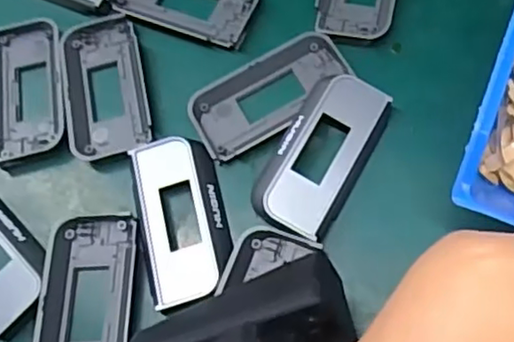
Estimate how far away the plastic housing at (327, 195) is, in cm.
27.8
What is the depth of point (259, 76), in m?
0.291
